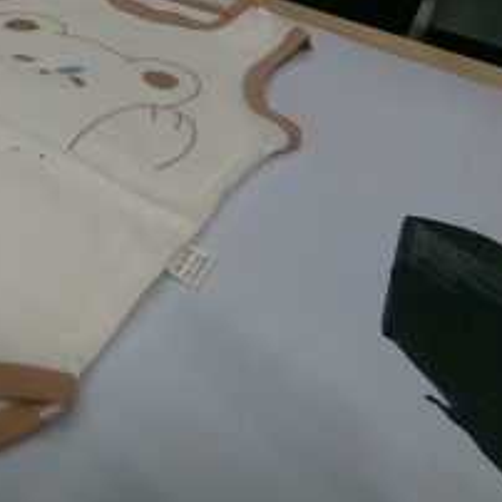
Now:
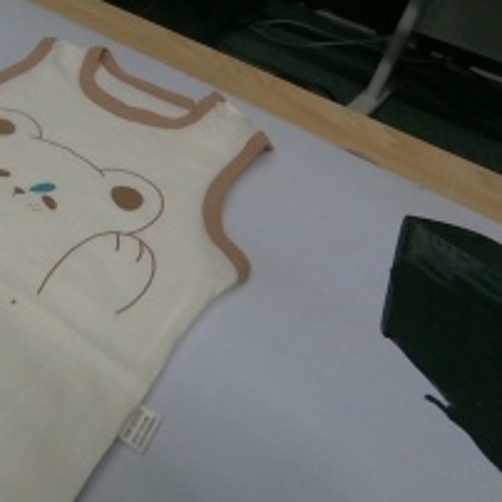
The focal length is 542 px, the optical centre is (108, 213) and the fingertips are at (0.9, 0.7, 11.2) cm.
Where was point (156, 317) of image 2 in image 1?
[201, 172]
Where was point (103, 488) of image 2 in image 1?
[152, 315]
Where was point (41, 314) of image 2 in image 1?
[72, 166]
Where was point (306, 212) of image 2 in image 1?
[356, 95]
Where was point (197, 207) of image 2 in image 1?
[237, 88]
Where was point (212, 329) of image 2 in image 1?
[265, 185]
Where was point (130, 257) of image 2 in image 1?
[168, 124]
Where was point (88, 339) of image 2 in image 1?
[127, 187]
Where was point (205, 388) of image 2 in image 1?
[262, 233]
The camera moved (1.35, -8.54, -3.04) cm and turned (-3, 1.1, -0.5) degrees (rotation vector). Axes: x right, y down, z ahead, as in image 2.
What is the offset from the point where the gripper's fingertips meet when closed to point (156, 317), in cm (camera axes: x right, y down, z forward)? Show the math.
Same point in image 1: (201, 172)
Lens distortion: small
Corrected for the turn = (201, 172) rotated by (3, -1.1, 0.5) degrees = (191, 144)
Disparity in y = 144 - 317 = -173 px
Pixels from centre = 144 - 213 = -69 px
Depth = (focal length · move down - pixels from centre · move ahead) / disparity = (542 · (-8.54) - (-69) · (-3.04)) / (-173) = (-4628.68 - 209.76) / (-173) = -4838.44 / (-173) = 28.0 cm
Right of the camera = (x - centre x) · depth / focal length = (156 - 108) · 28.0 / 542 = 2.5 cm
Down from the camera = (y - centre y) · depth / focal length = (317 - 213) · 28.0 / 542 = 5.4 cm
From the fingertips = (right, down, depth) - fingertips = (2.5, 5.4, 28.0) - (0.9, 0.7, 11.2) = (1.6, 4.7, 16.8) cm
Between the fingers? no
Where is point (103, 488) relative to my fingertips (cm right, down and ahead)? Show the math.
Same point in image 1: (152, 315)
Lens distortion: small
Corrected for the turn = (152, 315) rotated by (3, -1.1, 0.5) degrees = (140, 286)
Disparity in y = 286 - 488 = -202 px
Pixels from centre = 286 - 213 = 73 px
Depth = (focal length · move down - pixels from centre · move ahead) / disparity = (542 · (-8.54) - 73 · (-3.04)) / (-202) = (-4628.68 - (-221.92)) / (-202) = -4406.76 / (-202) = 21.8 cm
Right of the camera = (x - centre x) · depth / focal length = (103 - 108) · 21.8 / 542 = -0.2 cm
Down from the camera = (y - centre y) · depth / focal length = (488 - 213) · 21.8 / 542 = 11.1 cm
From the fingertips = (right, down, depth) - fingertips = (-0.2, 11.1, 21.8) - (0.9, 0.7, 11.2) = (-1.1, 10.4, 10.6) cm
Between the fingers? no
